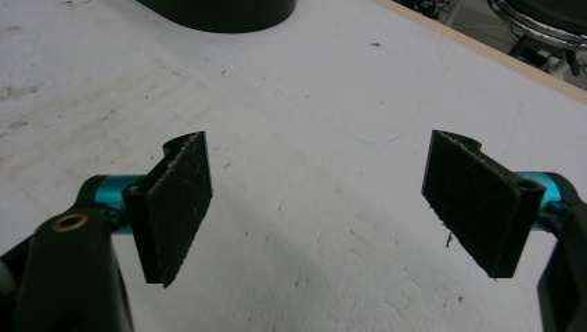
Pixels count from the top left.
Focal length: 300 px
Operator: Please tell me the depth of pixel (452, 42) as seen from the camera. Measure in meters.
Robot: 0.319 m
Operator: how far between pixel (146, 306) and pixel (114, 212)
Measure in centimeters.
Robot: 7.7 cm
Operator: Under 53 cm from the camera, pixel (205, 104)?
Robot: yes
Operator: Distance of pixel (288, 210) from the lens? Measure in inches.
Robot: 6.8 in
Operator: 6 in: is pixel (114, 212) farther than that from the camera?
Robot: no
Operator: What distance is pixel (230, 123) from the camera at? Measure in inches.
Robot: 8.1 in
